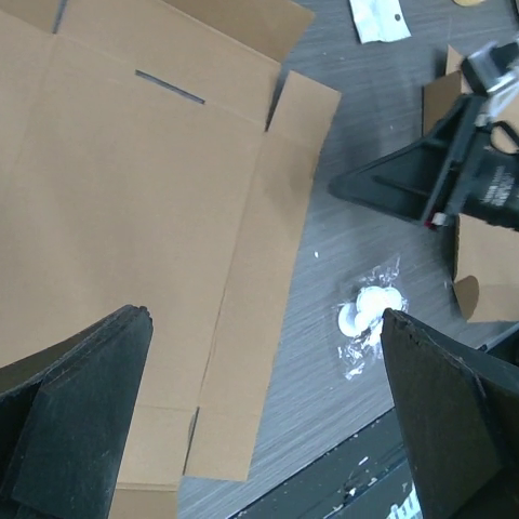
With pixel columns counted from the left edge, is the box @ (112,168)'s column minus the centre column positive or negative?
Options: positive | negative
negative
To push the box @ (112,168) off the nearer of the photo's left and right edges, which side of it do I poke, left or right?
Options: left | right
right
